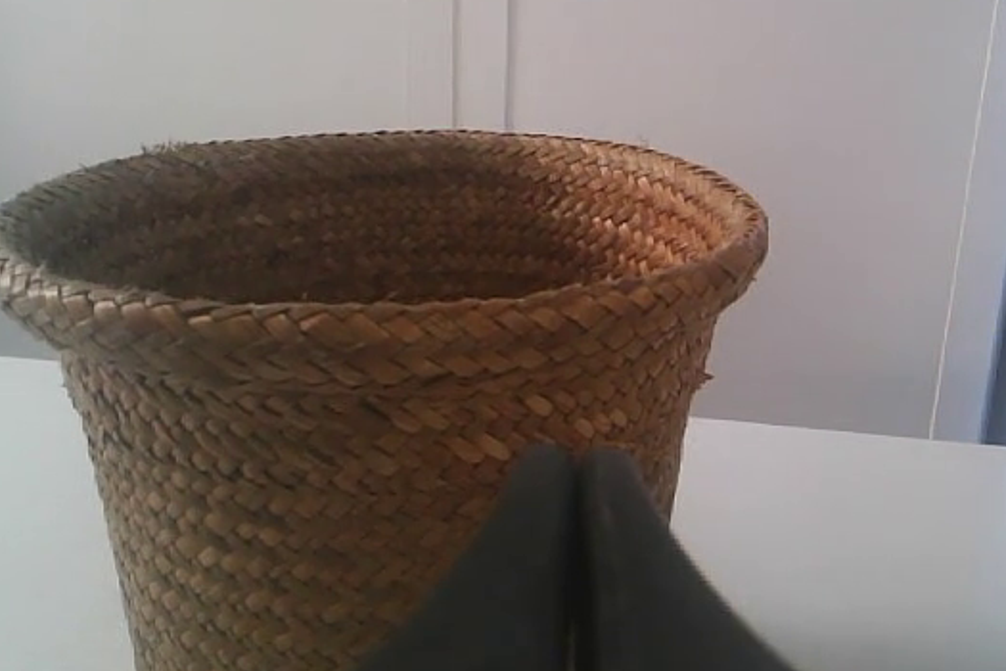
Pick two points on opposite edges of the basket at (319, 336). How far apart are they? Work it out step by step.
Real size ~ 22.2 cm
Edge pixels: (98, 483), (764, 255)
Apparent size = sqrt((764 - 98)**2 + (483 - 255)**2) = 704 px
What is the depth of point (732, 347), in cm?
105.2
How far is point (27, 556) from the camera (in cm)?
53.7
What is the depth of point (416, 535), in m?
0.263
